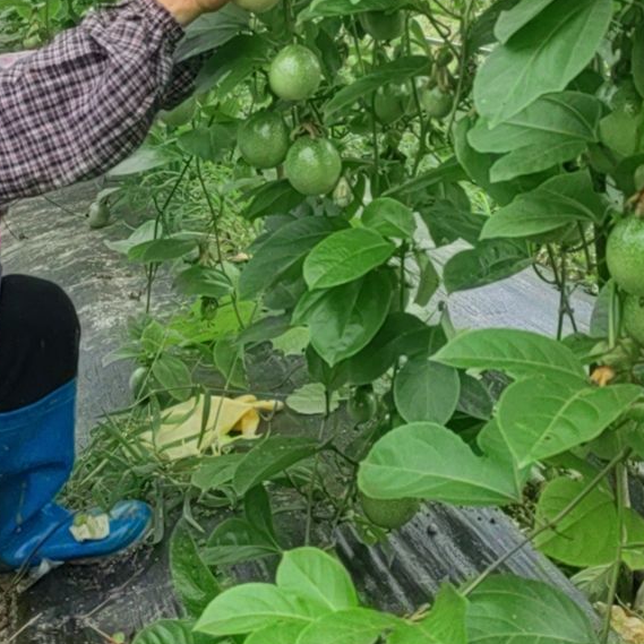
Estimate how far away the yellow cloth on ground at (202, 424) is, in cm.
183.7
